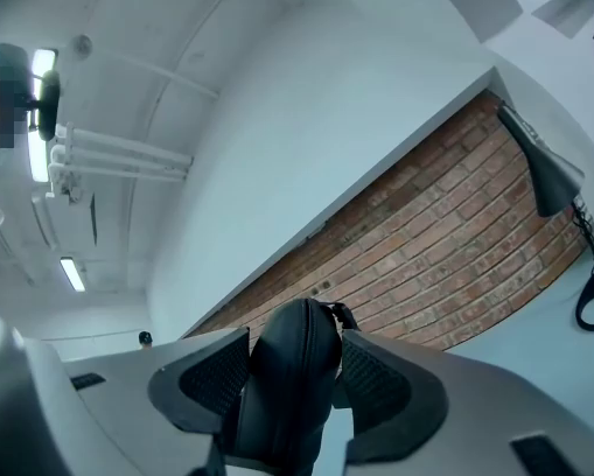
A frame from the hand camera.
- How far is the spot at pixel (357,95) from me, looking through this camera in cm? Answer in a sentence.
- The spot at pixel (357,95) appears at a camera distance of 59.0 cm.
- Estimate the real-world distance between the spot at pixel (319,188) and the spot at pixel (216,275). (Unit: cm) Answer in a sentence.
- Measured point to point, the spot at pixel (319,188) and the spot at pixel (216,275) are 92.3 cm apart.
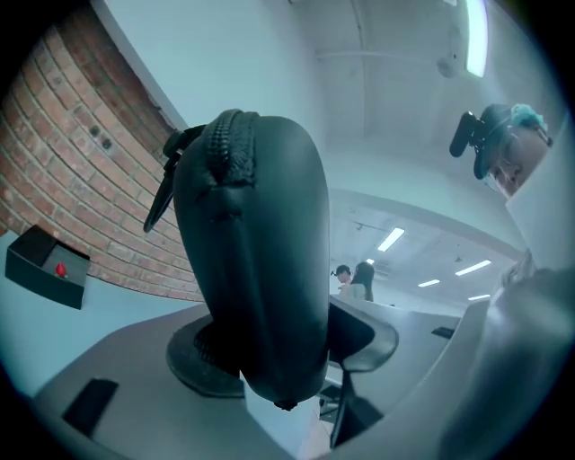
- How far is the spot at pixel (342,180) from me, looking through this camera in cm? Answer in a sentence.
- The spot at pixel (342,180) appears at a camera distance of 132.3 cm.
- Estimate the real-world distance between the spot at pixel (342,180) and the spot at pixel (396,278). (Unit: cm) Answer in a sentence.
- Measured point to point, the spot at pixel (342,180) and the spot at pixel (396,278) are 396.1 cm apart.
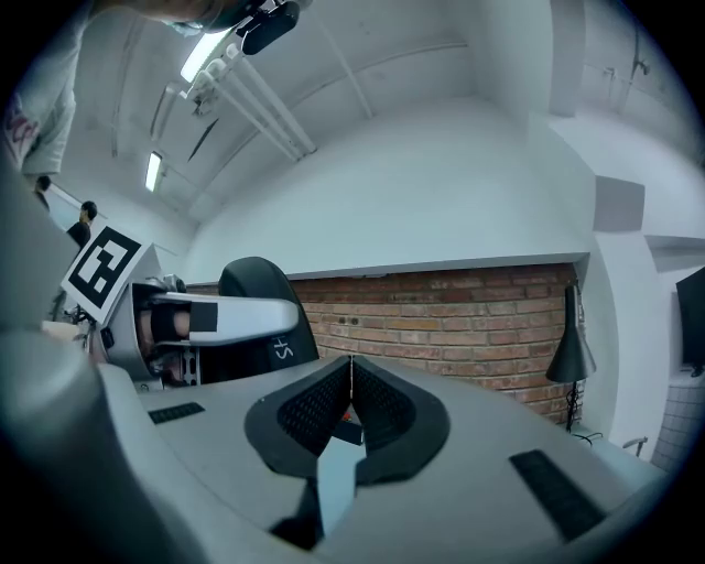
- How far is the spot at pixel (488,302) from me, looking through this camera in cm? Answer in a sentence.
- The spot at pixel (488,302) appears at a camera distance of 56.7 cm.
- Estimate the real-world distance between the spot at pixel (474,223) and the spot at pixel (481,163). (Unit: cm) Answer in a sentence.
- Measured point to point, the spot at pixel (474,223) and the spot at pixel (481,163) are 43.7 cm apart.
